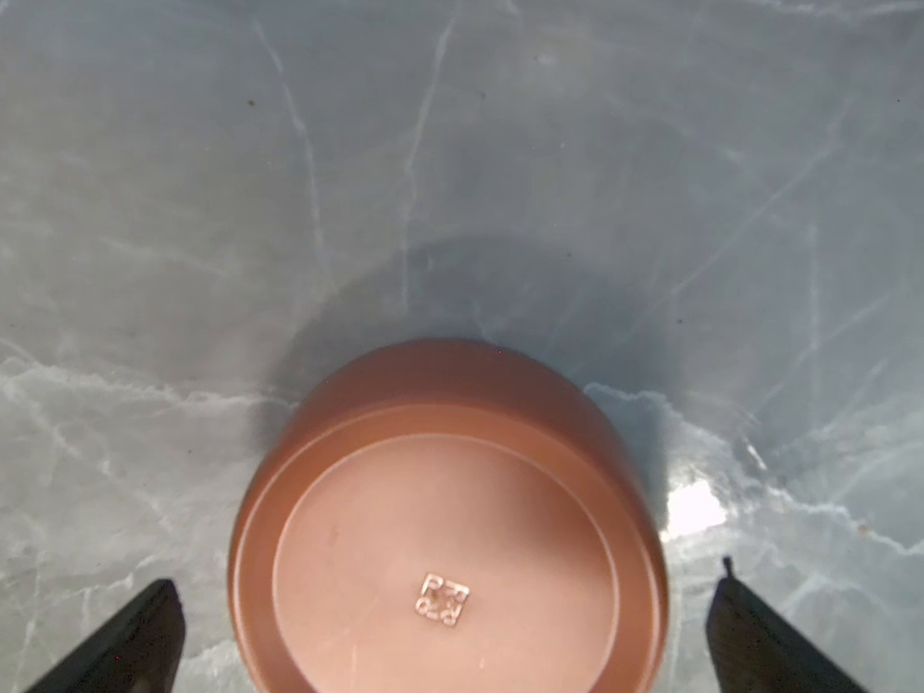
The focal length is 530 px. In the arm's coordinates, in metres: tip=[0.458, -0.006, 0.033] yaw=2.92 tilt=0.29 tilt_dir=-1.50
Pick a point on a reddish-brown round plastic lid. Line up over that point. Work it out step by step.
Reddish-brown round plastic lid: at (447, 565)
Where the gripper would land: (449, 596)
Error right in the picture ≈ -0.001 m
Error up in the picture ≈ 0.006 m
Picture right, in the arm's axes = (cos(yaw), sin(yaw)) = (cos(2.92), sin(2.92)) = (-0.976, 0.220)
Picture up, in the arm's axes = (-sin(yaw), cos(yaw)) = (-0.220, -0.976)
Move = error right · picture right + error up · picture up = -0.001 · (-0.976, 0.220) + 0.006 · (-0.220, -0.976) = (0.000, -0.006) m
Goal = tip + move = (0.458, -0.006) + (0.000, -0.006) = (0.458, -0.012) m
Distance to move = √(0.000² + (-0.006)²) = 0.006 m
Already lined up (within 0.02 m)? 0.006 < 0.02, so yes
